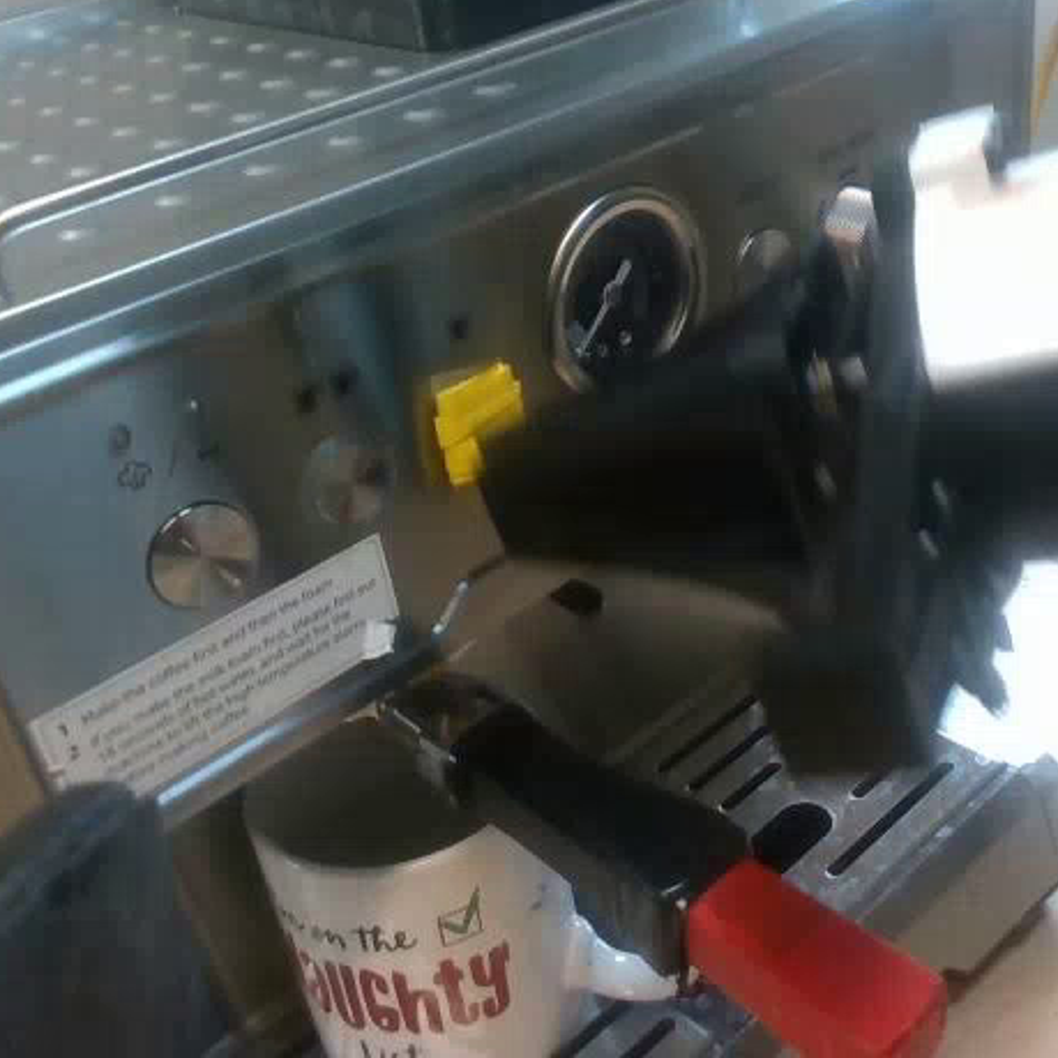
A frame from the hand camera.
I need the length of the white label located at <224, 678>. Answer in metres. Approximately 0.067 metres.
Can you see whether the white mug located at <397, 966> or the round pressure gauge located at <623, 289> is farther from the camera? The white mug is the farther one.
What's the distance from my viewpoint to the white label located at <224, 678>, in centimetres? Depth: 24.8 centimetres.
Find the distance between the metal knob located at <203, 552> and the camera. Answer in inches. It's 9.3 inches away.
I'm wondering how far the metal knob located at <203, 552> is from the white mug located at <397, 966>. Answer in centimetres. I'd say 16.3 centimetres.
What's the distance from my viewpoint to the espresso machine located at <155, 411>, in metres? Maybe 0.222 metres.
